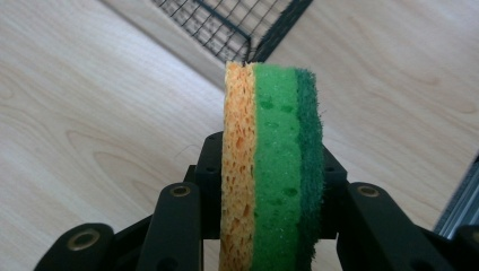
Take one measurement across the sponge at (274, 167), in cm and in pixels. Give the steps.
Actual size ≈ 2.8 cm
Edge pixels: (221, 166), (322, 168)
Size in the image = √((322 - 221)² + (168 - 166)²) = 101 px
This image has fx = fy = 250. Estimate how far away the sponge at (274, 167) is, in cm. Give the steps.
Depth = focal length × actual size / size in the image = 250 × 2.8 / 101 = 6.9 cm
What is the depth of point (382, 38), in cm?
21.9
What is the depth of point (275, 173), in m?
0.06
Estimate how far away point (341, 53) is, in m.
0.22
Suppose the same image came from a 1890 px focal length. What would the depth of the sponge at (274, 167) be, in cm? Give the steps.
Depth = focal length × actual size / size in the image = 1890 × 2.8 / 101 = 52.4 cm
